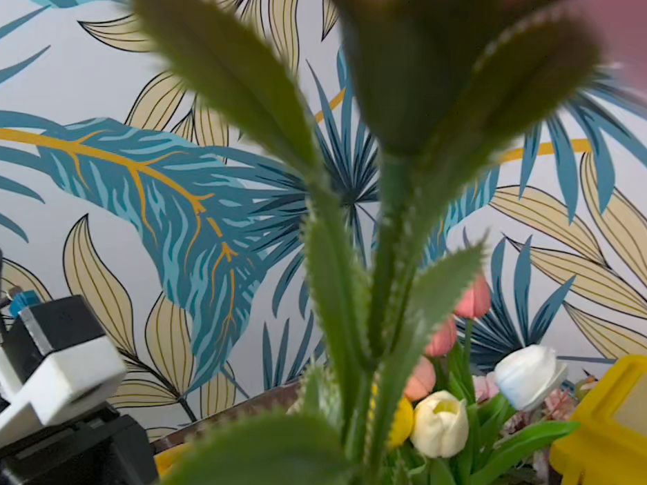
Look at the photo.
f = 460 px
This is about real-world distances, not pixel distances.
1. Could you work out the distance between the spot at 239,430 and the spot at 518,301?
0.713 m.
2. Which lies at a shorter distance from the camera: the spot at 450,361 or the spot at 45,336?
The spot at 45,336.
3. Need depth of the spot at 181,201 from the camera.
0.746 m.
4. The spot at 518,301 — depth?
0.718 m.
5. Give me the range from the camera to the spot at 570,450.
0.413 m.
